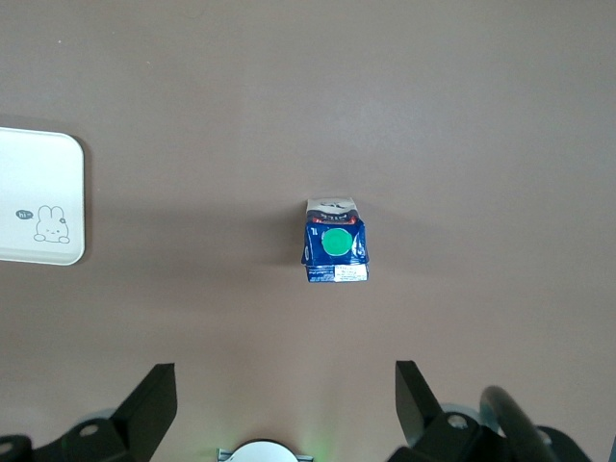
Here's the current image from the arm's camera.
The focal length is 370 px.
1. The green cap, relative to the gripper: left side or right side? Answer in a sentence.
The side of the gripper that the green cap is on is the right.
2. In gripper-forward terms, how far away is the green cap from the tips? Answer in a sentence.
In the gripper's forward direction, the gap from the tips to the green cap measures 30.2 cm.
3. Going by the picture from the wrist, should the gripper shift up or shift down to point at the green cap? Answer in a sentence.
The gripper, to aim squarely at the green cap, must move in the image up.
